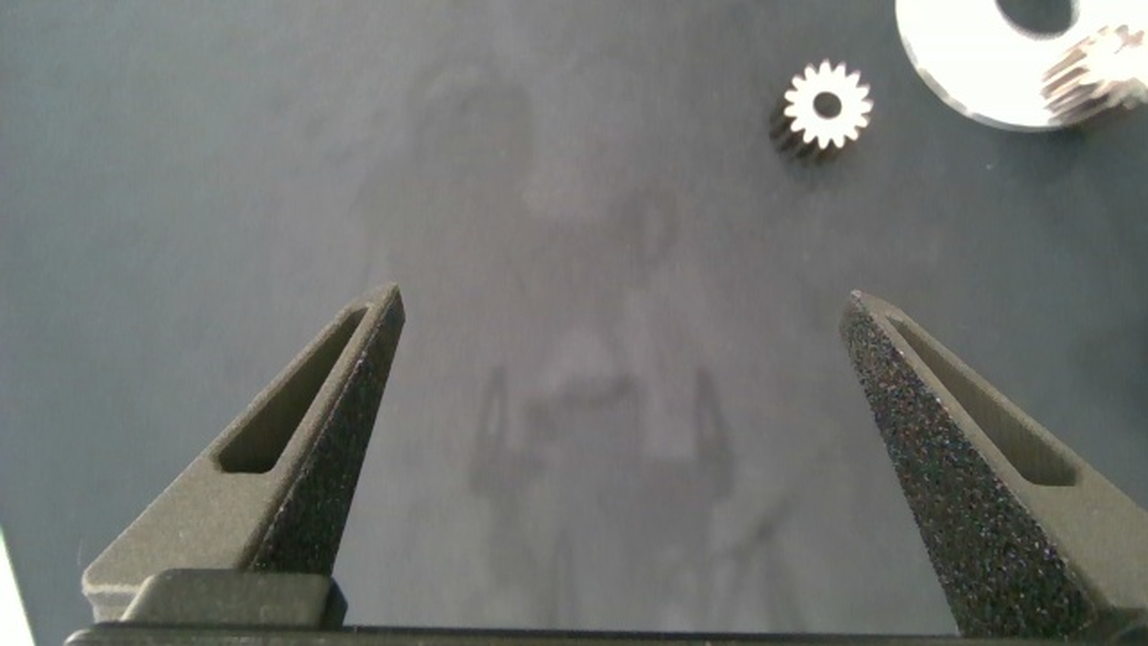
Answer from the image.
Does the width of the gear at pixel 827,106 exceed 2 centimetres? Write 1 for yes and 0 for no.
1
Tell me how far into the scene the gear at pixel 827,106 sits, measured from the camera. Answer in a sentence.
From where the picture was taken, the gear at pixel 827,106 is about 0.287 metres away.
